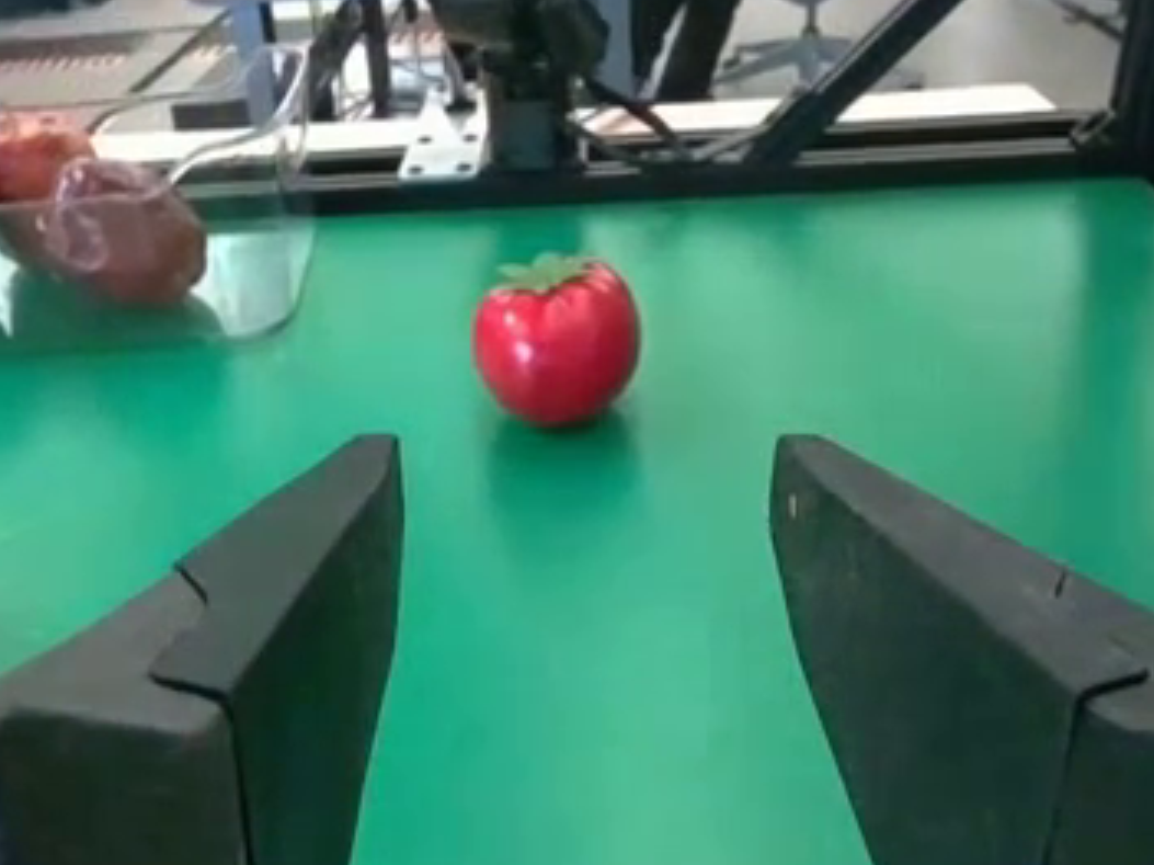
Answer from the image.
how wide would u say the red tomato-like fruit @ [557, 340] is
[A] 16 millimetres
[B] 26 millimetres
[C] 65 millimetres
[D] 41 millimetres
[C]
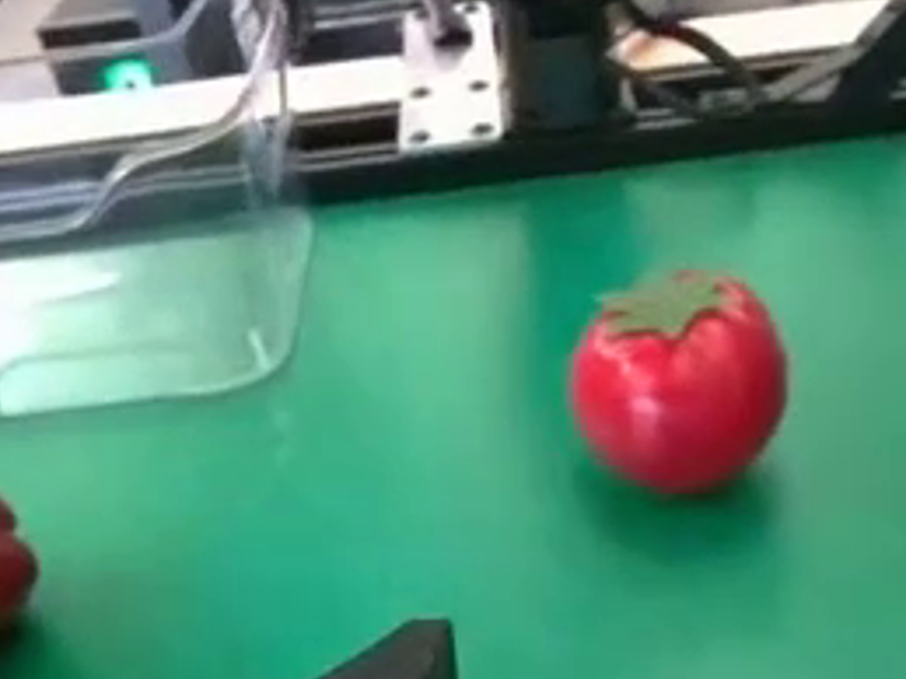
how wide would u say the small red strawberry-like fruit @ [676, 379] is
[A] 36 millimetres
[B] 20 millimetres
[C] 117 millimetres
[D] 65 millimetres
[D]
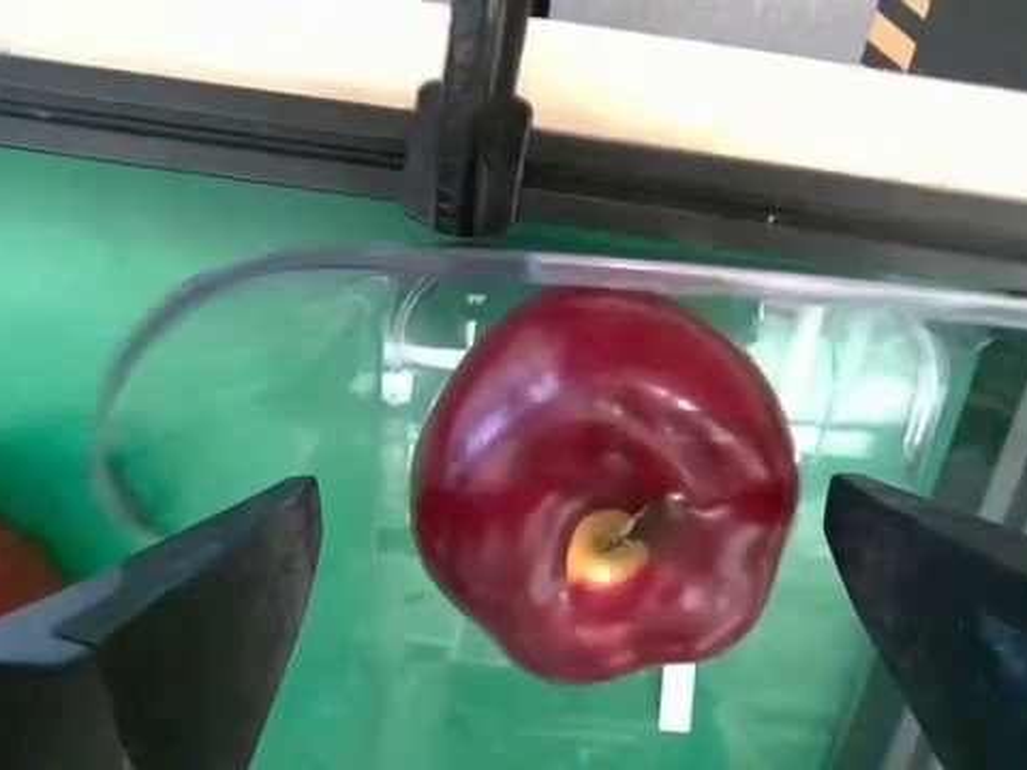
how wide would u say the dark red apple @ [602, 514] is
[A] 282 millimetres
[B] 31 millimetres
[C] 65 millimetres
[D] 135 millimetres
[C]
